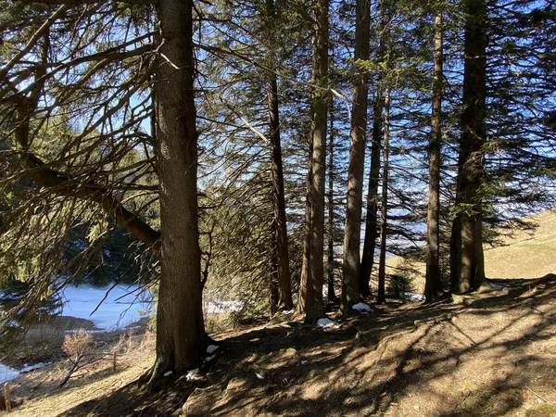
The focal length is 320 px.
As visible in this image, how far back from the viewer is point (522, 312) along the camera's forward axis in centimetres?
389

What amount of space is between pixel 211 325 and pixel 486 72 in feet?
31.1

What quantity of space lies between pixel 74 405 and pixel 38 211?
354cm

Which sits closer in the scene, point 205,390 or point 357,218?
point 205,390

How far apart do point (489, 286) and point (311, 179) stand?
466cm

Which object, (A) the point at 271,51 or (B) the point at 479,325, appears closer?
(B) the point at 479,325

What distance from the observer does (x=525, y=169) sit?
6.36 meters

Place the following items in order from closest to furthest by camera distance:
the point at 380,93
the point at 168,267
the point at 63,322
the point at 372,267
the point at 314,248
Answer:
the point at 168,267 < the point at 380,93 < the point at 314,248 < the point at 372,267 < the point at 63,322

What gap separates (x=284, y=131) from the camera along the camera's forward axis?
9.96 m

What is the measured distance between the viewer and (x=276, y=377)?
389 centimetres

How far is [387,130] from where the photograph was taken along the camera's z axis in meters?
10.9

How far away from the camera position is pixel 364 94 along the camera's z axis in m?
6.81

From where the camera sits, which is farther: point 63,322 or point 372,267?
point 63,322

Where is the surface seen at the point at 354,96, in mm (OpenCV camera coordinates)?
(1634, -2387, 6746)

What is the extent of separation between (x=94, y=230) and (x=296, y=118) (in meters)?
5.51

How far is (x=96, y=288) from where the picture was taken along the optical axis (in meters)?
32.0

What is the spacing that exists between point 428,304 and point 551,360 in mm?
5360

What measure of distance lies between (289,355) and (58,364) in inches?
590

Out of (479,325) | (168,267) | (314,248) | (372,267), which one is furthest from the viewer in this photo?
(372,267)

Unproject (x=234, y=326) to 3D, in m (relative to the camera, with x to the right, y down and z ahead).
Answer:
(-1.12, 3.06, 8.18)

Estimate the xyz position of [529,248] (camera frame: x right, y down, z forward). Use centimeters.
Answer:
(2550, 409, 3198)

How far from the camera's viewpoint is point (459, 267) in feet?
25.6

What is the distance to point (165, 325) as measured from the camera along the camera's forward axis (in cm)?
463
